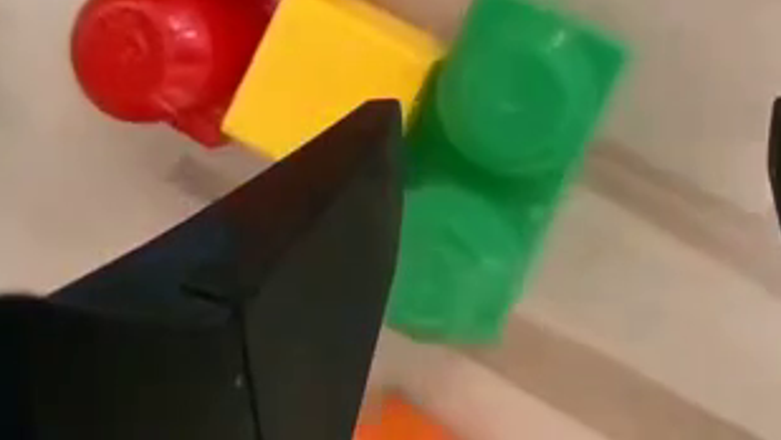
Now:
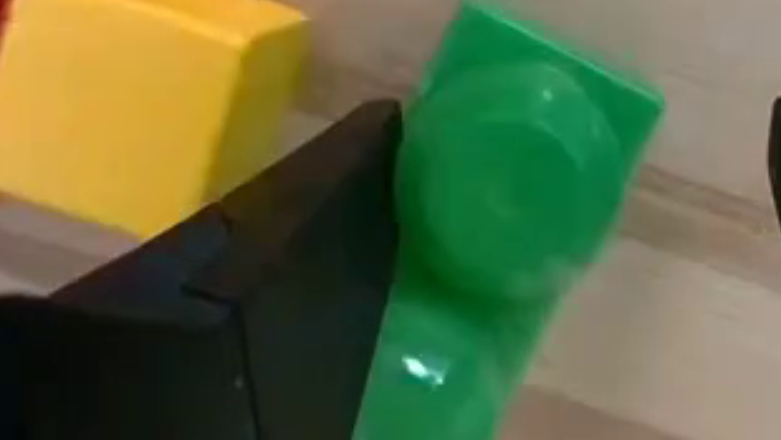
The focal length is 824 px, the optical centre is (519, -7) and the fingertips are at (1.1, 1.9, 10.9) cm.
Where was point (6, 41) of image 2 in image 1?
[268, 33]
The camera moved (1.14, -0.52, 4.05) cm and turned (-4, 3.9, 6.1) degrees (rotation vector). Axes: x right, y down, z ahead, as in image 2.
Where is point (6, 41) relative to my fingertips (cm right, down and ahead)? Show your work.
In image 1: (268, 33)
Lens distortion: small
With the camera's turn undone = (268, 33) rotated by (4, -3.9, -6.1) degrees = (209, 6)
Shift in x = 209 - 6 = 203 px
Pixels from centre = 209 - 519 = -310 px
Depth = (focal length * move right - pixels from centre * move ahead) / shift = (824 * 1.14 - (-310) * 4.05) / 203 = (939.36 - (-1255.5)) / 203 = 2194.86 / 203 = 10.8 cm
Right of the camera = (x - centre x) * depth / focal length = (6 - 519) * 10.8 / 824 = -6.7 cm
Down from the camera = (y - centre y) * depth / focal length = (41 - (-7)) * 10.8 / 824 = 0.6 cm
Offset = (right, down, depth) - fingertips = (-6.7, 0.6, 10.8) - (1.1, 1.9, 10.9) = (-7.8, -1.3, -0.1) cm
Between the fingers? no
